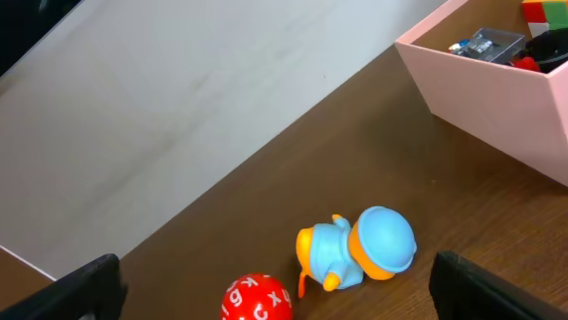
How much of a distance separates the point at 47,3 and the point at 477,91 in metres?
0.612

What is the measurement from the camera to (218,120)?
1.989 ft

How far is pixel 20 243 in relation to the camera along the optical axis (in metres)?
0.639

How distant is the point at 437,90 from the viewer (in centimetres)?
32.3

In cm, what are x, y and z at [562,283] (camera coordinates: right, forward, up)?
(16.9, 19.7, -7.5)

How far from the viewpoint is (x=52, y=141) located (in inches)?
22.47

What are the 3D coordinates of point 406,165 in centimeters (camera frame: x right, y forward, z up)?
(13.3, 35.3, -0.6)

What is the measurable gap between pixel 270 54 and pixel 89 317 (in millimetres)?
544

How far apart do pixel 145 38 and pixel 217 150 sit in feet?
0.759

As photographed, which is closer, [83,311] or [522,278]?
[83,311]

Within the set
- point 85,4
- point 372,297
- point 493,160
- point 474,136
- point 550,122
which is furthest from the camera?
point 85,4

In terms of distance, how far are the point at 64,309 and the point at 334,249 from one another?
23.3 cm

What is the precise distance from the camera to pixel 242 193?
0.554 metres

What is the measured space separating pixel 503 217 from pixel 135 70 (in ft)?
1.819

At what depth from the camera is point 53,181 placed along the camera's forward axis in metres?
0.601

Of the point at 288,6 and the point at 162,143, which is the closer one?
the point at 288,6

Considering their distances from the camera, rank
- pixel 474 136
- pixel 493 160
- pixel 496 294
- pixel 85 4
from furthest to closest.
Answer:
1. pixel 85 4
2. pixel 474 136
3. pixel 493 160
4. pixel 496 294

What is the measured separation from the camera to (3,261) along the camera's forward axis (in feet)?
2.061

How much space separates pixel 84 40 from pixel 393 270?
0.564 metres

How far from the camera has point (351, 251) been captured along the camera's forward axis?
0.272 metres

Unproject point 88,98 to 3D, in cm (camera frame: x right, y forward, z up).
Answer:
(-34.1, 55.2, 10.7)

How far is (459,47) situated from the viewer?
1.011 feet

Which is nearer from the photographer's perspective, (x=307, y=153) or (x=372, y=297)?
(x=372, y=297)
